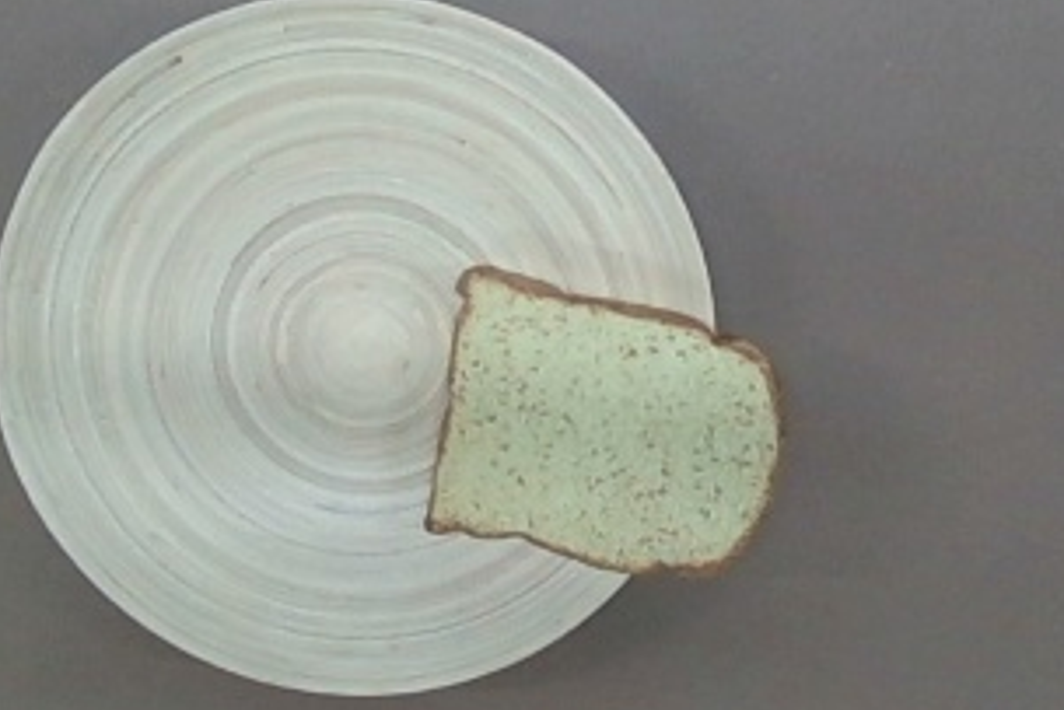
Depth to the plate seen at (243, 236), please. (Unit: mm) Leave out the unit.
575
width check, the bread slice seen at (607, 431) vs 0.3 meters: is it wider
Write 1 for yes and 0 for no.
0
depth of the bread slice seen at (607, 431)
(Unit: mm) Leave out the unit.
557
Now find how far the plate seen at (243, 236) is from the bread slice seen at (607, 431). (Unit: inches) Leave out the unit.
6.9
